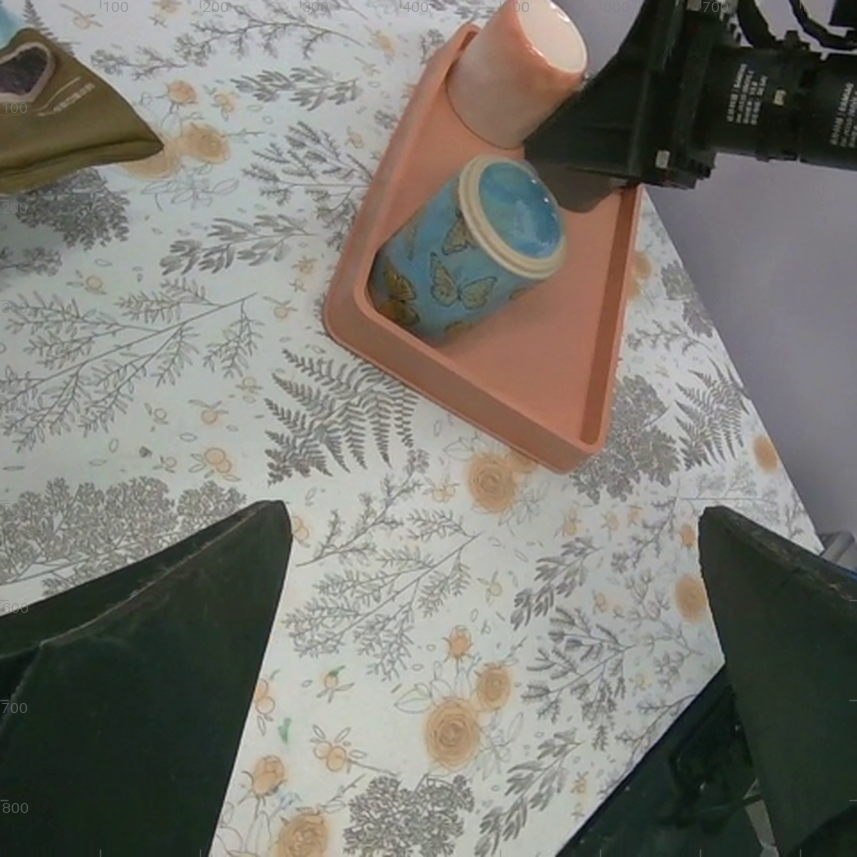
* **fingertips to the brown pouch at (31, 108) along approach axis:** 25.2 cm
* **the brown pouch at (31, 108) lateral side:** left
